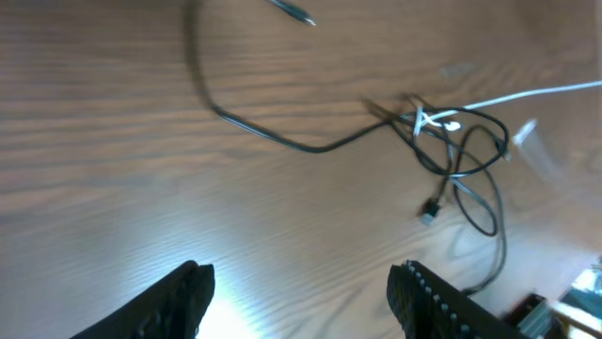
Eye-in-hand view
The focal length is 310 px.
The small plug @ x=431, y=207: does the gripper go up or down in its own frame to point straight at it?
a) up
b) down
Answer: b) down
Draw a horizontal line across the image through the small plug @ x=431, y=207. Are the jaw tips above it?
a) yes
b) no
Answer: b) no
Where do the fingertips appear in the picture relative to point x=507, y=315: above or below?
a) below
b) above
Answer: b) above
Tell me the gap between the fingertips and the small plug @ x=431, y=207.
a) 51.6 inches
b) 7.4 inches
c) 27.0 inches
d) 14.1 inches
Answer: d) 14.1 inches
